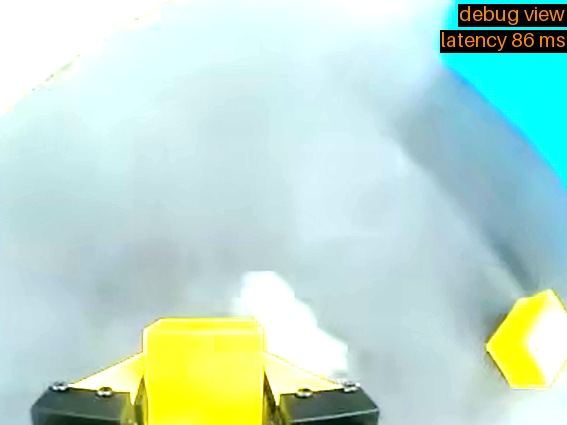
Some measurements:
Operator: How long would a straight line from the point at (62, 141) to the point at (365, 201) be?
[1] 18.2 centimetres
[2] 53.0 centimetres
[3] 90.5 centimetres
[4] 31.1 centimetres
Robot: 1
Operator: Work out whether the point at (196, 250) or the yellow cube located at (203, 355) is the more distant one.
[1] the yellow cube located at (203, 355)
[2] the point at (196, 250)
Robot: 2
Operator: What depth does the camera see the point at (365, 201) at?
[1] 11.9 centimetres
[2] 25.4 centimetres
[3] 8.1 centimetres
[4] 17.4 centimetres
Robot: 4
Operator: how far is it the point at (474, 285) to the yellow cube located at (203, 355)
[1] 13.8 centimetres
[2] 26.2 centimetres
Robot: 1
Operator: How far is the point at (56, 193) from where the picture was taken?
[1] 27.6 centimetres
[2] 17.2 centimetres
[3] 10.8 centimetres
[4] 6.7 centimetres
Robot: 2
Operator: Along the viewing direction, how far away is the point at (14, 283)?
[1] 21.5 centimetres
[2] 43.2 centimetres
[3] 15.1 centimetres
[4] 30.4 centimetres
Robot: 3
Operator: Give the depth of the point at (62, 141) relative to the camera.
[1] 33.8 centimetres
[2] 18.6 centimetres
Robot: 2
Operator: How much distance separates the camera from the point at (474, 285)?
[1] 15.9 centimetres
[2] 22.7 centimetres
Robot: 1
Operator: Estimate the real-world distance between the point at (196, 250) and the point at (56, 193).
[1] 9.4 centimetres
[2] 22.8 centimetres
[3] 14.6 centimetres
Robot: 1
